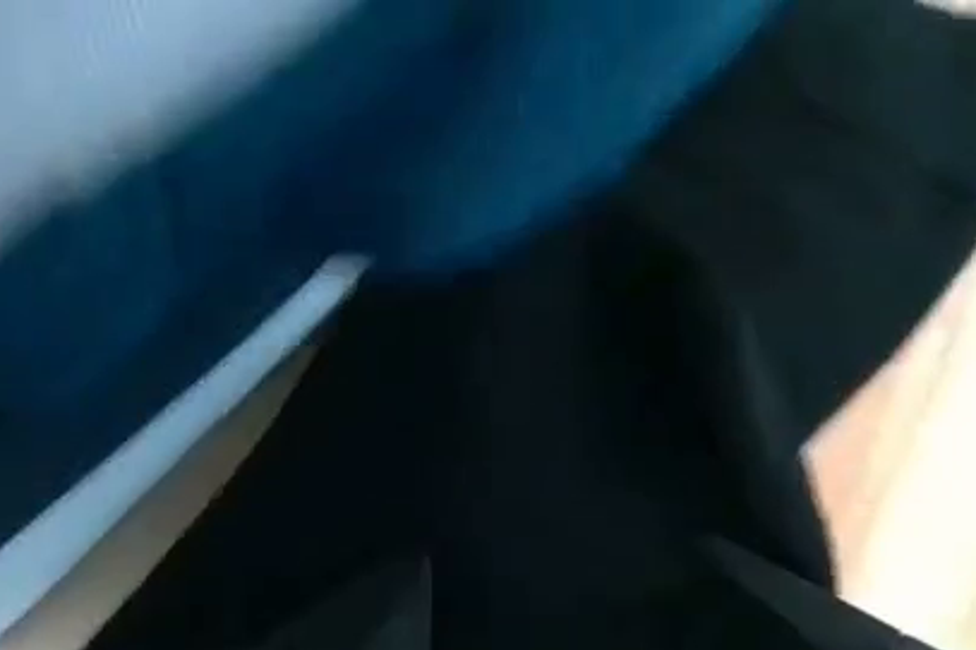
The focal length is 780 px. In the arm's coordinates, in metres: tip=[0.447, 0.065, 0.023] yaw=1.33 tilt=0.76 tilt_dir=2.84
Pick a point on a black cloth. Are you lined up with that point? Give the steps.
Black cloth: pixel (591, 382)
Where the gripper would land if lowered vertically: (544, 617)
Offset right in the image ≈ 0.010 m
Offset up in the image ≈ 0.047 m
Image right, in the arm's axes = (cos(yaw), sin(yaw)) = (cos(1.33), sin(1.33)) = (0.238, 0.971)
Image up, in the arm's axes = (-sin(yaw), cos(yaw)) = (-0.971, 0.238)
Move = offset right · image right + offset up · image up = 0.010 · (0.238, 0.971) + 0.047 · (-0.971, 0.238) = (-0.043, 0.021) m
Target = tip + move = (0.447, 0.065) + (-0.043, 0.021) = (0.404, 0.086) m
Distance to move = √((-0.043)² + 0.021²) = 0.048 m
Lined up (within 0.02 m)? 0.048 ≥ 0.02, so no
